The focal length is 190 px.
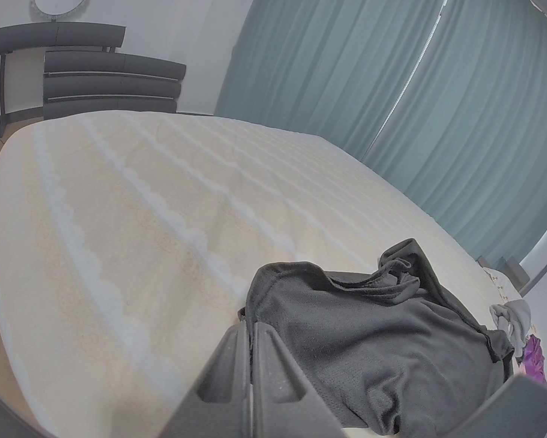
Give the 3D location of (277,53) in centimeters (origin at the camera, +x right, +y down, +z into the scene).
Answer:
(7.6, -149.3, 145.4)

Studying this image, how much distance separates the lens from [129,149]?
0.203 meters

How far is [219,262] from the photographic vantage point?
14.5 cm

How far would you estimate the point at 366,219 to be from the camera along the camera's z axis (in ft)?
1.210

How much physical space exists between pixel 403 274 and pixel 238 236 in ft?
0.603

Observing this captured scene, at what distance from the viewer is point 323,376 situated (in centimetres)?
9.9

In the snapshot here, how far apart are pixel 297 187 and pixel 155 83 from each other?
1.782 metres

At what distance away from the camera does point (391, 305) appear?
0.532 feet

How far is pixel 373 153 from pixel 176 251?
1.620m

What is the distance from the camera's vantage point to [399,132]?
4.117ft

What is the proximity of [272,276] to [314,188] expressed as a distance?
0.256 metres

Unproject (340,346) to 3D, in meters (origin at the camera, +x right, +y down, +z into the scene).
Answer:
(0.049, 0.087, 0.116)

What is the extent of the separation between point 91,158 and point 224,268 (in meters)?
0.199

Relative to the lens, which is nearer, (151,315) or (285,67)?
(151,315)

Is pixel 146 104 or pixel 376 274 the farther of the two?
pixel 146 104

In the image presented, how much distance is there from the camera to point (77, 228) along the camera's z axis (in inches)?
4.00

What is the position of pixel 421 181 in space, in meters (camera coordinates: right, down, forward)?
(1.122, -0.289, 1.284)

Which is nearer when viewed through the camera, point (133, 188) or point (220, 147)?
point (133, 188)

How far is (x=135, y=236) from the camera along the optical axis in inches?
4.90

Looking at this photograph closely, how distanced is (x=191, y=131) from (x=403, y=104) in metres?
1.538

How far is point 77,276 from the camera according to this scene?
81 millimetres

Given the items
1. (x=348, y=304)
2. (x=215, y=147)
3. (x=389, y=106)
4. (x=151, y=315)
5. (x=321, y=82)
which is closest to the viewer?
(x=151, y=315)

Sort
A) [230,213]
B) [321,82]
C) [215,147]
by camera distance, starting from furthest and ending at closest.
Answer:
[321,82] > [215,147] > [230,213]
